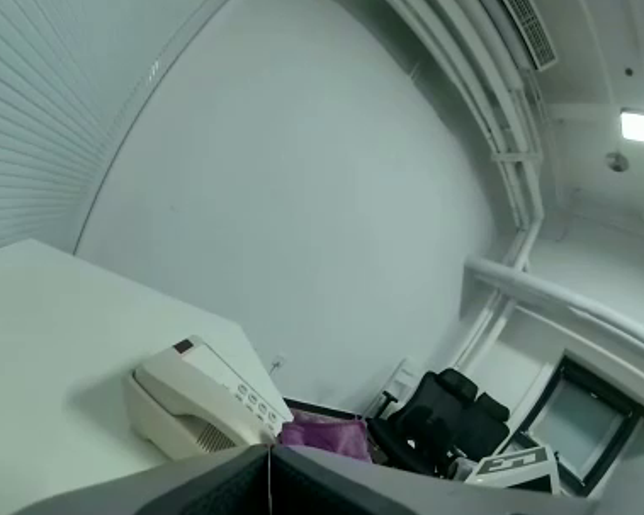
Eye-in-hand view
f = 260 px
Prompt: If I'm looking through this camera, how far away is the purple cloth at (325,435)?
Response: 195 mm.

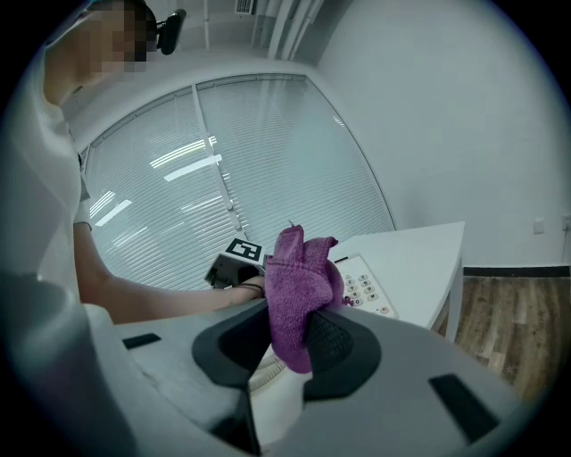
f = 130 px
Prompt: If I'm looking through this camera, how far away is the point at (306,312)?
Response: 77 mm.

